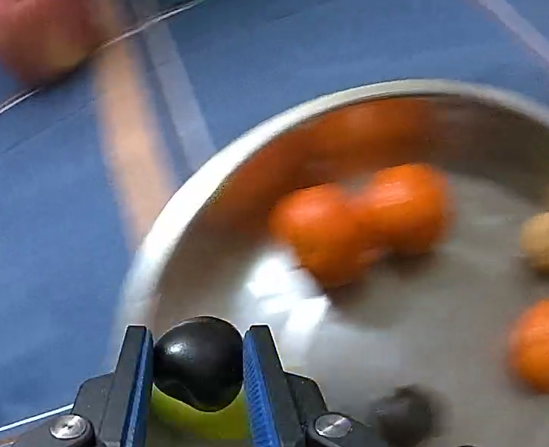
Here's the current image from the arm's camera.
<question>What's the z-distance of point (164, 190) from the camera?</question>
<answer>Close to 0.228 m.</answer>
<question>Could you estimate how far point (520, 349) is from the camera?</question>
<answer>Point (520, 349) sits about 0.155 m away.</answer>
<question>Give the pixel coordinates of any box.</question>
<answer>I can't tell, because I don't see any box.</answer>
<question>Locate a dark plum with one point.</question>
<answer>(403, 416)</answer>
